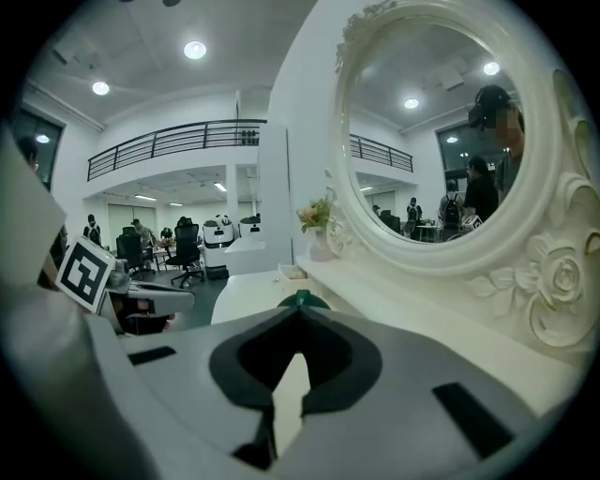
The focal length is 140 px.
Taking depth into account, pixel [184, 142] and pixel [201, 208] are 205.0 centimeters apart.
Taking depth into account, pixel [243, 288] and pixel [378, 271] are 45.0 centimeters apart.
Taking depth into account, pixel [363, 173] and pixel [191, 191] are 491.8 centimeters apart.
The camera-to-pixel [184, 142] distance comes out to 255.8 centimeters.
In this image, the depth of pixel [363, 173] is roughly 37.7 centimeters.
